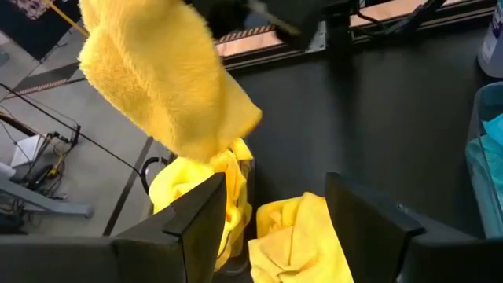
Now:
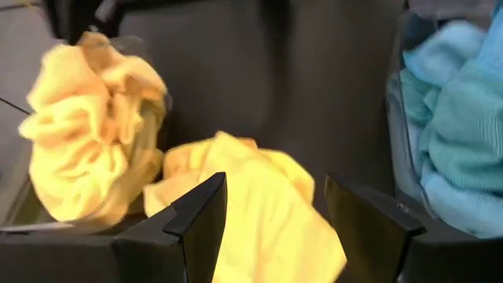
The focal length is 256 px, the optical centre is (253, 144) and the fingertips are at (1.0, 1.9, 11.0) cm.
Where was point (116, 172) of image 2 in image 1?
[232, 224]
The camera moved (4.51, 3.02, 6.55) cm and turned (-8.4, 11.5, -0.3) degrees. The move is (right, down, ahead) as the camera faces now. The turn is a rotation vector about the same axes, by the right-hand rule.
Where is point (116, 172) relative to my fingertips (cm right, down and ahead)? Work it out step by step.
Same point in image 1: (232, 224)
Lens distortion: small
With the camera's turn undone = (232, 224) rotated by (8.4, -11.5, 0.3) degrees = (180, 186)
Shift in x = 180 - 116 = 64 px
Pixels from centre = 180 - 253 = -73 px
Depth = (focal length · move right - pixels from centre · move ahead) / shift = (256 · 4.51 - (-73) · 6.55) / 64 = (1154.56 - (-478.15)) / 64 = 1632.71 / 64 = 25.5 cm
Right of the camera ≈ -13.8 cm
Down from the camera ≈ 2.9 cm
Offset = (right, down, depth) - fingertips = (-13.8, 2.9, 25.5) - (1.0, 1.9, 11.0) = (-14.8, 1.0, 14.5) cm
Is that point where the fingertips would close? no
